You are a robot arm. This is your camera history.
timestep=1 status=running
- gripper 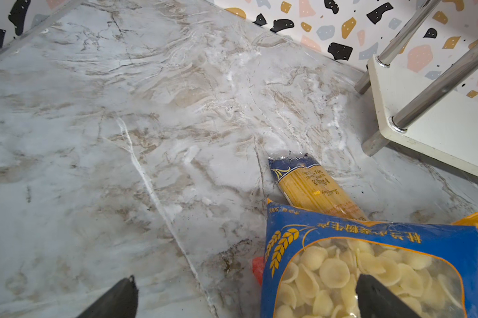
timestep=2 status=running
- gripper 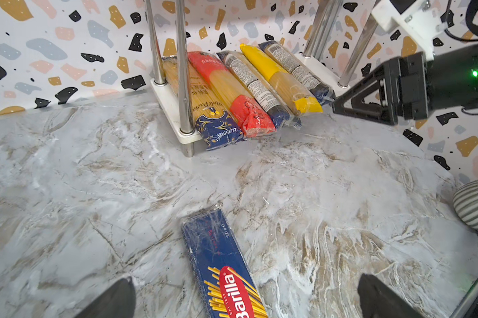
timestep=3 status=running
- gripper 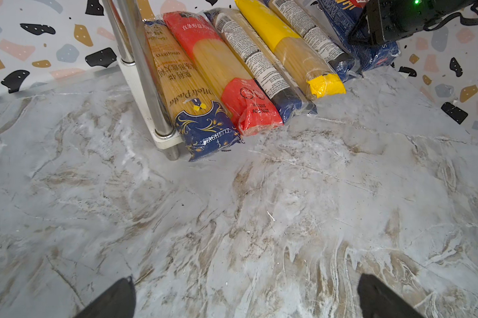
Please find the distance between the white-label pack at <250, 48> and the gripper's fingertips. about 14.5 in
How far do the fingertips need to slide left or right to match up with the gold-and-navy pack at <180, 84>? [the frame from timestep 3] 3.7 in left
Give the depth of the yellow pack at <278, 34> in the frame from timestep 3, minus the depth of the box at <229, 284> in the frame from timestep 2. 3.7 in
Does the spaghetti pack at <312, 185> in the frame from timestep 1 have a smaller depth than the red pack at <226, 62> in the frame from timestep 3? yes
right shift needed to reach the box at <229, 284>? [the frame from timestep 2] no
